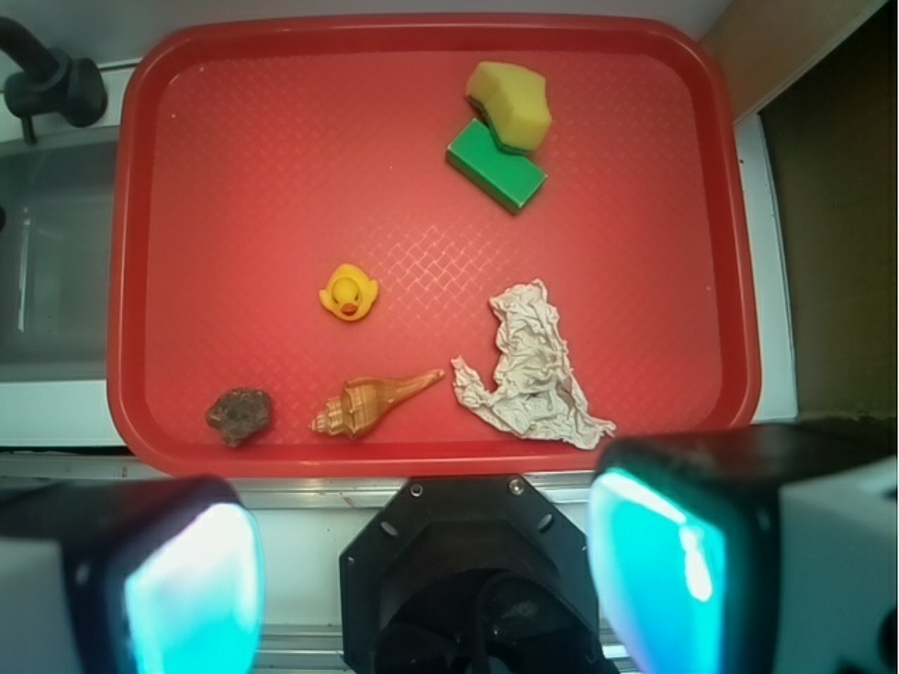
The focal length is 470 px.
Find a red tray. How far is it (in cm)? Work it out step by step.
Pixel: (141, 252)
Edge pixels: (113, 255), (744, 234)
Apparent size = √((744 - 113)² + (255 - 234)²) = 631 px
Physical size ≈ 40.3 cm
Distance = focal length · physical size / apparent size = 470 · 40.3 / 631 = 30.0 cm
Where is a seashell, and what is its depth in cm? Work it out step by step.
Pixel: (368, 403)
Edge pixels: (361, 378), (387, 414)
Apparent size = √((387 - 361)² + (414 - 378)²) = 44 px
Physical size ≈ 2.6 cm
Distance = focal length · physical size / apparent size = 470 · 2.6 / 44 = 27.8 cm
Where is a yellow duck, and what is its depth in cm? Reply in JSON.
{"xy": [349, 292], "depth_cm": 27.7}
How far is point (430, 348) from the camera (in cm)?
29.1
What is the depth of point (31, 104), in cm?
27.3
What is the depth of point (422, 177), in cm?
30.1
